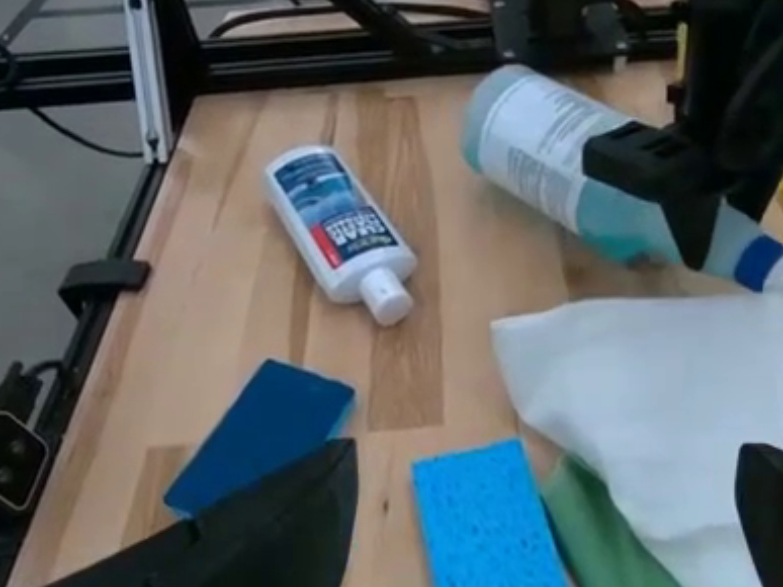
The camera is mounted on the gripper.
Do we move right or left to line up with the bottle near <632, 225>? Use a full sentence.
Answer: The lateral correction needed for the bottle near <632, 225> is to the right.
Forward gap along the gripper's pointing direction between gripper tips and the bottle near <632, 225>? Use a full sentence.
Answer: Along the gripper's pointing direction, the bottle near <632, 225> lies ahead of the fingertips by 31.2 cm.
